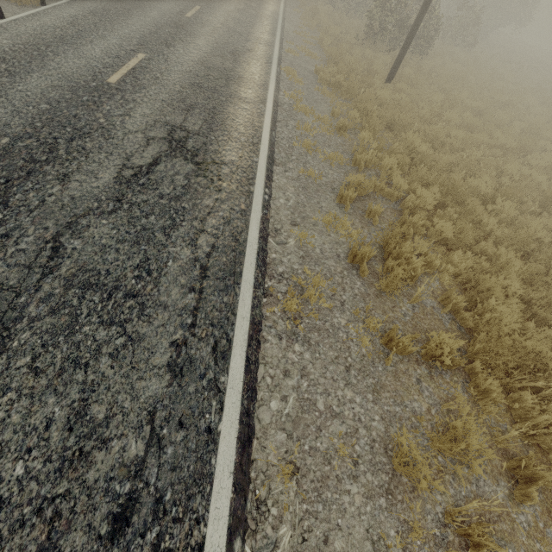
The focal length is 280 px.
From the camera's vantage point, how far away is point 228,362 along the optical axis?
3.11 metres

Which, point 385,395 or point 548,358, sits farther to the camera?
point 548,358

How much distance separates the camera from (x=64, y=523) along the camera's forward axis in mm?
2062

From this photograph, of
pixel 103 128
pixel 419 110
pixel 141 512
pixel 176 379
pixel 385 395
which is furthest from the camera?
pixel 419 110

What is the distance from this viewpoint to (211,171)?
16.9ft

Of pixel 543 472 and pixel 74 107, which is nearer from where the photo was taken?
pixel 543 472

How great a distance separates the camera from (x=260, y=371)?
10.6ft

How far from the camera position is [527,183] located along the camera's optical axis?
7777 millimetres

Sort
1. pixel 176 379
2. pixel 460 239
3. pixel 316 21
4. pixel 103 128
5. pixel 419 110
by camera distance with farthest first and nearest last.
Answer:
pixel 316 21 > pixel 419 110 > pixel 460 239 > pixel 103 128 > pixel 176 379

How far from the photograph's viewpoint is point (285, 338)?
11.8ft

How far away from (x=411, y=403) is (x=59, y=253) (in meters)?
4.74

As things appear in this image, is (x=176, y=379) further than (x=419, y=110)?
No

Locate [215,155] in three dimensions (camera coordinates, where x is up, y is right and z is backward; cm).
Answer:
(239, -121, -548)

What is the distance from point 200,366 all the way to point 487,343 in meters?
3.93

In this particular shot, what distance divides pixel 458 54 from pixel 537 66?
31.4 feet

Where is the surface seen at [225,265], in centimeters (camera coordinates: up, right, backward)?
(15, -72, -392)

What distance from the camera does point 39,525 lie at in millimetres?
2027

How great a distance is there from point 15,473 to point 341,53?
1599 centimetres

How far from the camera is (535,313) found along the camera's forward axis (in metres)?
5.02

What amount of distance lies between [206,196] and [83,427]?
3545 millimetres

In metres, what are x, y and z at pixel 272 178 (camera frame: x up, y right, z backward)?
(2.03, -0.08, -5.71)

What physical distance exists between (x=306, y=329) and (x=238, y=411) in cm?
140

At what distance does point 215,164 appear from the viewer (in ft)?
17.4
